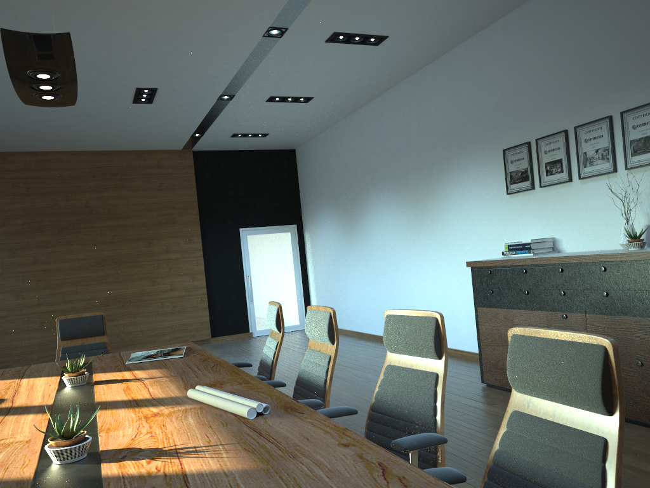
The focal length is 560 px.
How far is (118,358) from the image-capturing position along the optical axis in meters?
4.23

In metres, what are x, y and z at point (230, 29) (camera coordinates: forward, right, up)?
(5.50, -0.93, 2.35)

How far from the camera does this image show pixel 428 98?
7.18m

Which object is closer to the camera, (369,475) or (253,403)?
(369,475)

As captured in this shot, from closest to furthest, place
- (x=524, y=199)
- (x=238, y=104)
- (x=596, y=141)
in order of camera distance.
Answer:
(x=596, y=141) → (x=524, y=199) → (x=238, y=104)

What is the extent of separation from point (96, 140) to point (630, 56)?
7.87 m

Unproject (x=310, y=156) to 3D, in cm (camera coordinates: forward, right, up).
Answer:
(1090, -28, 220)

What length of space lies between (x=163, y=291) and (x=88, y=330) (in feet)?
18.5

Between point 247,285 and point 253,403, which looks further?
point 247,285

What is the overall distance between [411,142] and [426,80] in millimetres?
836

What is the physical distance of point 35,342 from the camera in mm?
9570

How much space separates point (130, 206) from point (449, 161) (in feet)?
19.9

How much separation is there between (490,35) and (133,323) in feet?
24.7

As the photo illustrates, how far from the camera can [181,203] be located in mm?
10582

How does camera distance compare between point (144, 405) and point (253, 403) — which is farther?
point (144, 405)

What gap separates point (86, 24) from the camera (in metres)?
5.09

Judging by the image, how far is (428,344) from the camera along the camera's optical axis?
2.41 meters

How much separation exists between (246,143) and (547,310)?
736cm

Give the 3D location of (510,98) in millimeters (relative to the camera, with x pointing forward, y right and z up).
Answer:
(5857, 1927, 1781)

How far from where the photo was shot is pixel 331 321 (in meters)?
3.09

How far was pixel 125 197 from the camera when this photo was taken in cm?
1019

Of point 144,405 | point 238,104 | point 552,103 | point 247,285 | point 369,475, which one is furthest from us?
point 247,285

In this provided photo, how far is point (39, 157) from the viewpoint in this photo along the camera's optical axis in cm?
966
